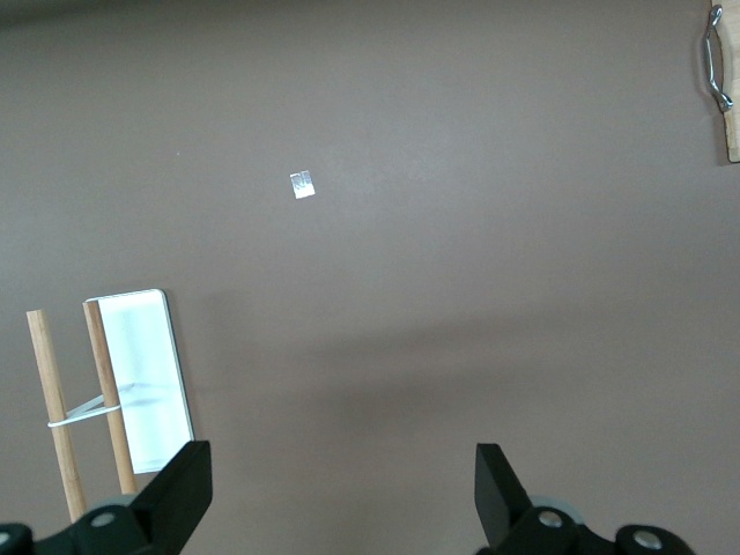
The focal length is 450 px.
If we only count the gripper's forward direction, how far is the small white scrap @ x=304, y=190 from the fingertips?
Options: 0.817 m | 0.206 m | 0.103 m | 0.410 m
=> 0.410 m
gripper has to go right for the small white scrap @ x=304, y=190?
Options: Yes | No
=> No
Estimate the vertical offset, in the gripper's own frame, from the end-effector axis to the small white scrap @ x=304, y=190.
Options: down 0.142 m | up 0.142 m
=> up 0.142 m
